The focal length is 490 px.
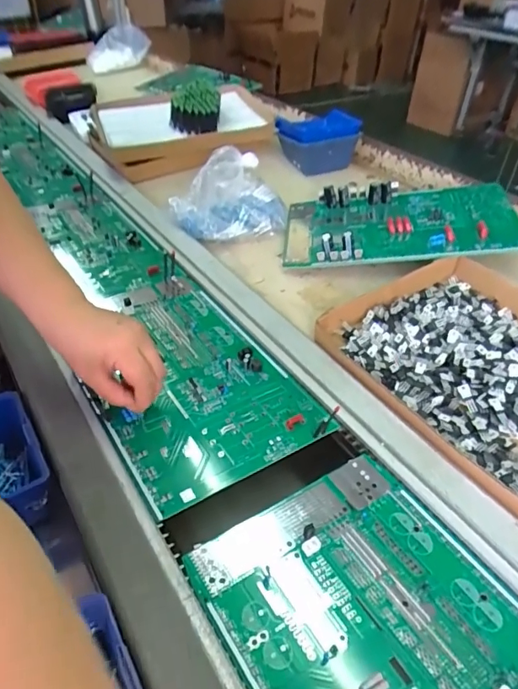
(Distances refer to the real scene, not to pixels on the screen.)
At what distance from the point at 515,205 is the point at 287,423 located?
19.97 inches

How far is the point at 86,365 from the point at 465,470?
1.106 ft

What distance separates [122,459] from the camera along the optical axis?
0.420 meters

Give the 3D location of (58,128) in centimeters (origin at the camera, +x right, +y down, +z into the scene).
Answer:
(-52.1, -56.2, 128.0)

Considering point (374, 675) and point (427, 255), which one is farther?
point (427, 255)

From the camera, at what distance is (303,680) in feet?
0.987

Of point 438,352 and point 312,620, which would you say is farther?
point 438,352

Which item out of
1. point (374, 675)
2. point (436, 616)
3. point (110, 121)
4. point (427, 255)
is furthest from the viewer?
point (110, 121)

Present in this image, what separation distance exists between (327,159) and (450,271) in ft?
1.277

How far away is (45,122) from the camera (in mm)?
1321

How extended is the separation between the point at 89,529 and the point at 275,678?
0.166 metres

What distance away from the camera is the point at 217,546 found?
1.195ft

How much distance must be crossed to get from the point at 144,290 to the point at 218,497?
1.075 ft

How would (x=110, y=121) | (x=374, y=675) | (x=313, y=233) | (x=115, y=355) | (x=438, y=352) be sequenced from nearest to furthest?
(x=374, y=675) → (x=115, y=355) → (x=438, y=352) → (x=313, y=233) → (x=110, y=121)

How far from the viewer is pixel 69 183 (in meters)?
0.930

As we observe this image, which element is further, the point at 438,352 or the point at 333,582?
the point at 438,352

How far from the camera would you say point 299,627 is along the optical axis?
32.3 cm

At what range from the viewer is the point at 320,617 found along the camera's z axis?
0.329 meters

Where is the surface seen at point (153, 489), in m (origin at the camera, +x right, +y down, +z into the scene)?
(-0.087, 0.119, 0.402)

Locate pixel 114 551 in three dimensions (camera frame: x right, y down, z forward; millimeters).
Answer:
(-103, 148, 349)

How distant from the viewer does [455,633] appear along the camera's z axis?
0.325 m

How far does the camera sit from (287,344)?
21.46 inches

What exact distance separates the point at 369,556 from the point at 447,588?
2.18 inches
